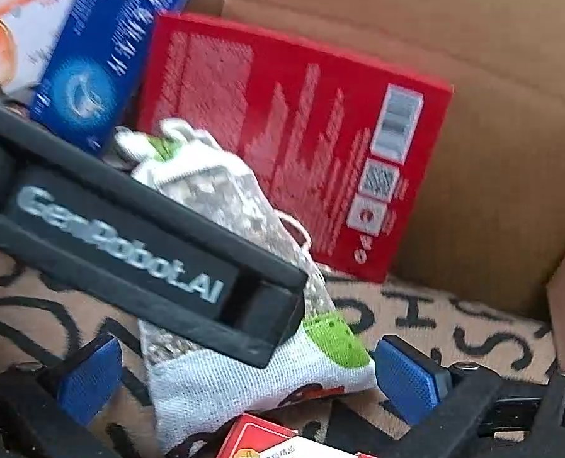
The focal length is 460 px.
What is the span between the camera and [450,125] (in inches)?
8.60

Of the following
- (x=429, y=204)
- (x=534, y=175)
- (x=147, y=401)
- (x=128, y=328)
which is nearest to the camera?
(x=147, y=401)

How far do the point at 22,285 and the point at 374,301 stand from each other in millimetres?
156

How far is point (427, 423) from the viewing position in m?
0.07

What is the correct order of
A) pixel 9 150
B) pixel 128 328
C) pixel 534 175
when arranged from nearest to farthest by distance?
pixel 9 150, pixel 128 328, pixel 534 175

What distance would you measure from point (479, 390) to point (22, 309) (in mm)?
170

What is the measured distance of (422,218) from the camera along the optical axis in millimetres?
246

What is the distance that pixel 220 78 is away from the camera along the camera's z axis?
0.20m

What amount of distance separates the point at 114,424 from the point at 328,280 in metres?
0.11

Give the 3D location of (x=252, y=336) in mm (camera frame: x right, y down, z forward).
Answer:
(-6, 21, 92)

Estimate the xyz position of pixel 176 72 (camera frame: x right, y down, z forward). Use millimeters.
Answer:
(-47, -71, 202)

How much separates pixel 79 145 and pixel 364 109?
0.16 meters

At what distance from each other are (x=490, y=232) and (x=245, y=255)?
0.19m

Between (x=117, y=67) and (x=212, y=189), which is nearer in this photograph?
(x=212, y=189)

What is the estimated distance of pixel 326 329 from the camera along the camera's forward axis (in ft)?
0.50

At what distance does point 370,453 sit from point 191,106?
163mm

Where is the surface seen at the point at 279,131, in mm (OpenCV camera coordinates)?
(-1, -42, 201)

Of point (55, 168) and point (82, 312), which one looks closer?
point (55, 168)

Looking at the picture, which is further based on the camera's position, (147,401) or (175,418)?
(147,401)

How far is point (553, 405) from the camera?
74 mm

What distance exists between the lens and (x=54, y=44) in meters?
0.22

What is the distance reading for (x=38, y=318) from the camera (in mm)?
170

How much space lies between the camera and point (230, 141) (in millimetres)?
208
